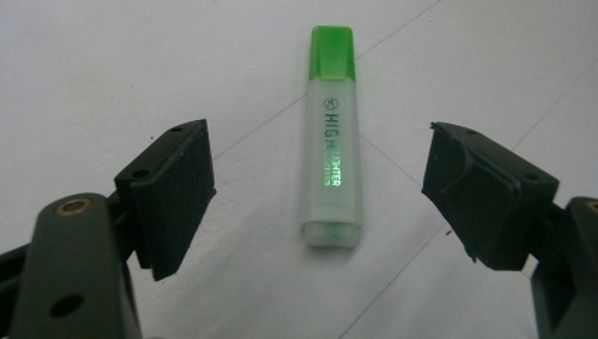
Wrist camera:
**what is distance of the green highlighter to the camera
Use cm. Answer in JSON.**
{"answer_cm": 13.4}

